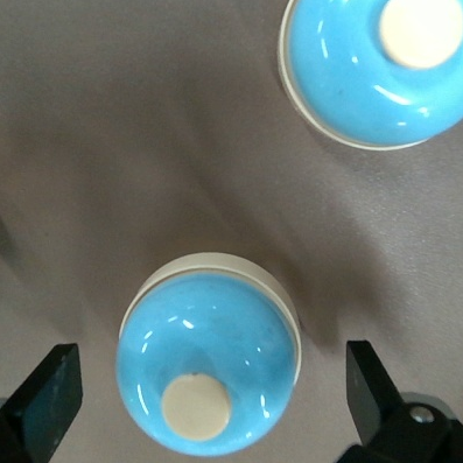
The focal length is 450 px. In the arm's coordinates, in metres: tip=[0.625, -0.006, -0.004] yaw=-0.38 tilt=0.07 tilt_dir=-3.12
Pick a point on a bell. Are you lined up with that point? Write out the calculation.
Bell: pixel (208, 352)
Going straight down, the gripper lands at: (213, 350)
Error right in the image ≈ 0.003 m
Error up in the image ≈ 0.016 m
Image right, in the arm's axes = (cos(yaw), sin(yaw)) = (cos(-0.38), sin(-0.38)) = (0.929, -0.371)
Image up, in the arm's axes = (-sin(yaw), cos(yaw)) = (0.371, 0.929)
Move = error right * image right + error up * image up = 0.003 * (0.929, -0.371) + 0.016 * (0.371, 0.929) = (0.009, 0.014) m
Goal = tip + move = (0.625, -0.006) + (0.009, 0.014) = (0.634, 0.008) m
Length of the move = sqrt(0.009^2 + 0.014^2) = 0.017 m
Lined up (within 0.02 m)? 0.017 < 0.02, so yes
